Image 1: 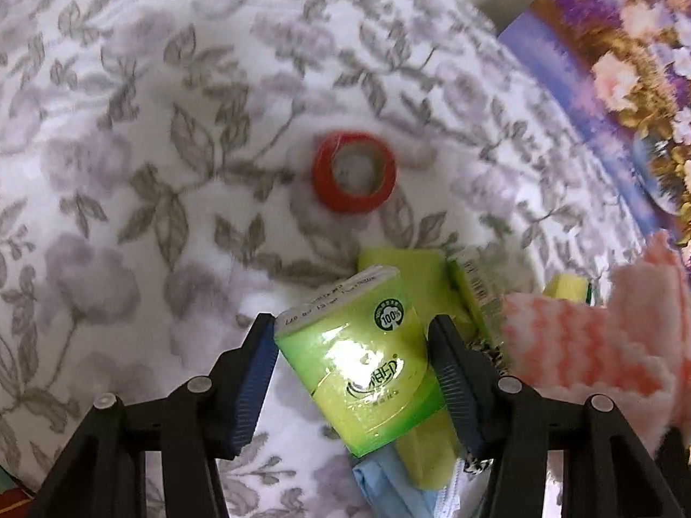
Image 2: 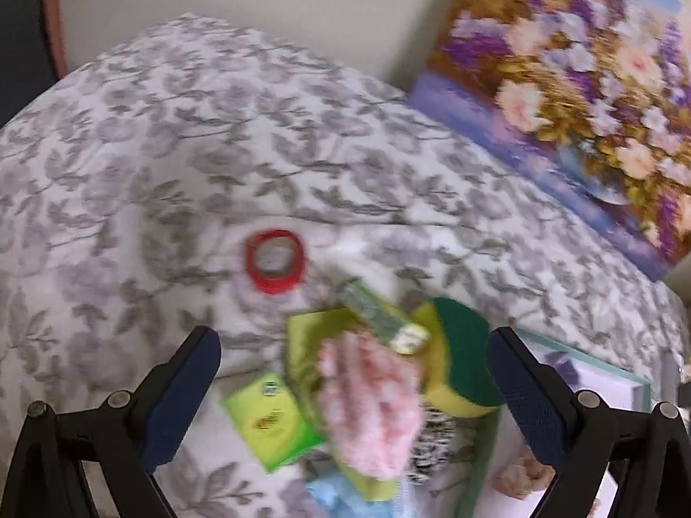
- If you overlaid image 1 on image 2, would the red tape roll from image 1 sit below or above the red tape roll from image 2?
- above
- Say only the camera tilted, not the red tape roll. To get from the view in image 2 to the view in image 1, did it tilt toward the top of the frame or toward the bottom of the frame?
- toward the bottom of the frame
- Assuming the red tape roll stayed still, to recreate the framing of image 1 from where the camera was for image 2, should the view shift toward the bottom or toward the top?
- toward the bottom
